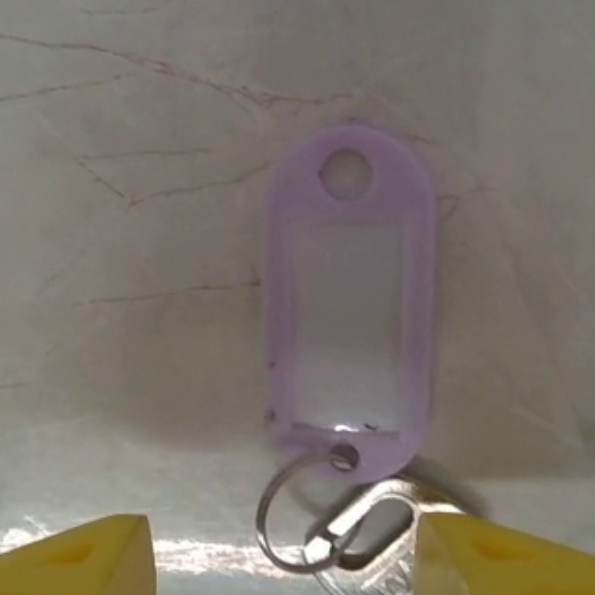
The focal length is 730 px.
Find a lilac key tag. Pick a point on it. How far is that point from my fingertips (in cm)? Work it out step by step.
Where the fingertips would meet: at (281, 551), depth ~ 9.3 cm
Lilac key tag: at (349, 201), depth ~ 9.2 cm
Forward = object depth - fingertip depth = 9.2 - 9.3 = -0.1 cm
Right of the fingertips ~ 0.9 cm
Down from the fingertips ~ -4.5 cm
Distance = sqrt(forward**2 + right**2 + down**2) = sqrt((-0.1)**2 + 0.9**2 + (-4.5)**2) = 4.6 cm
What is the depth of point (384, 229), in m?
0.092
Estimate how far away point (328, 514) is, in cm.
10.6
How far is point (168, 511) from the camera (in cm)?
10.9
